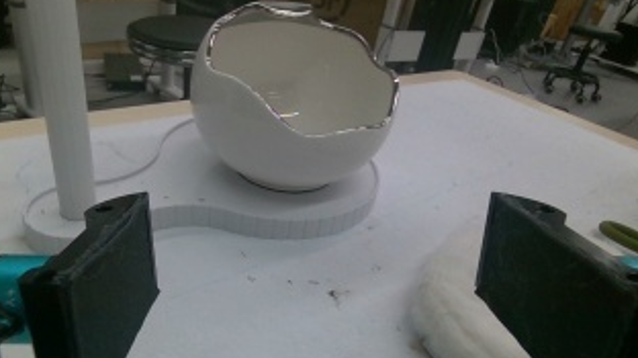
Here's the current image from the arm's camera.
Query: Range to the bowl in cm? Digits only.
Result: 33.7
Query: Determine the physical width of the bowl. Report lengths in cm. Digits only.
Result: 12.5
